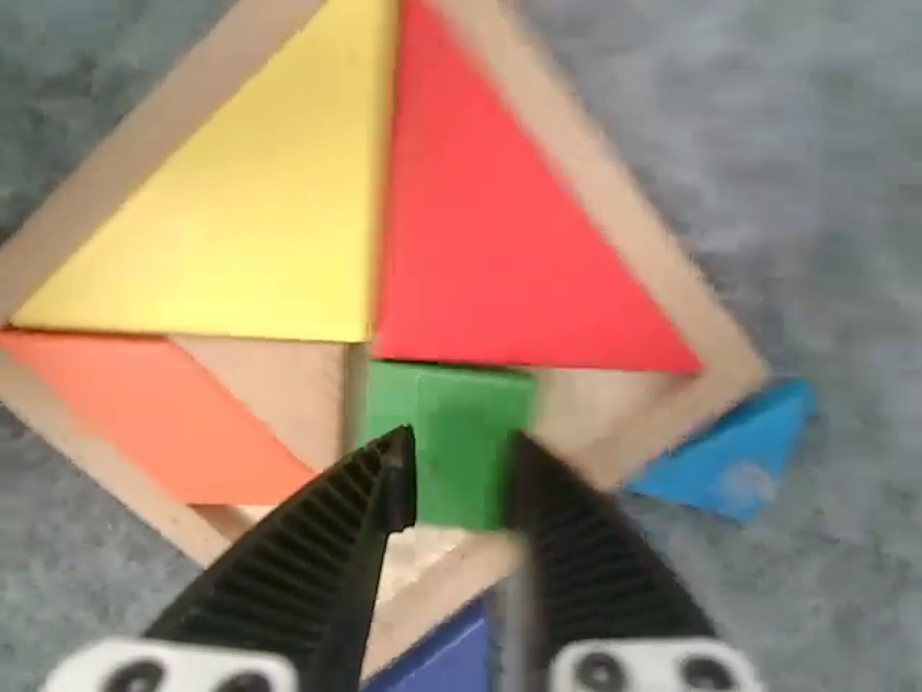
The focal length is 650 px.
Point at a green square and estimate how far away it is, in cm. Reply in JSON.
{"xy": [463, 411], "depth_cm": 13.3}
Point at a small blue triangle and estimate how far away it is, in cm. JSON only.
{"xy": [725, 472], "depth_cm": 15.0}
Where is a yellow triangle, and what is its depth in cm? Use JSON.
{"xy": [248, 238], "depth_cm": 12.3}
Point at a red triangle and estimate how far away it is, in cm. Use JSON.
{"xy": [500, 277], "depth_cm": 12.8}
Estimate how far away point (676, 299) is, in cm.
13.3
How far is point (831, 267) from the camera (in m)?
0.143
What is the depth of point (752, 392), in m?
0.152
